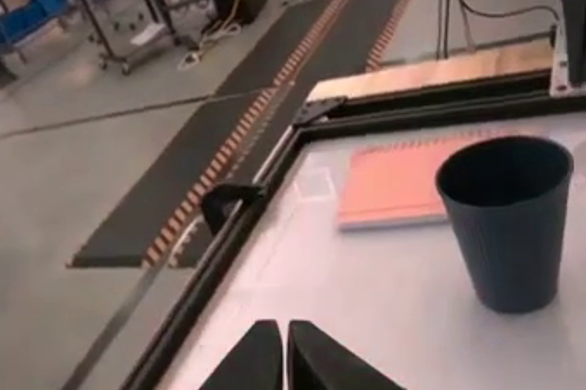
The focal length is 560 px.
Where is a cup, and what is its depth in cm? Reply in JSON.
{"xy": [501, 179], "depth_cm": 39.6}
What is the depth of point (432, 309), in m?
0.44
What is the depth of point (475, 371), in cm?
38.2
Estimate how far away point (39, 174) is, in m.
3.29
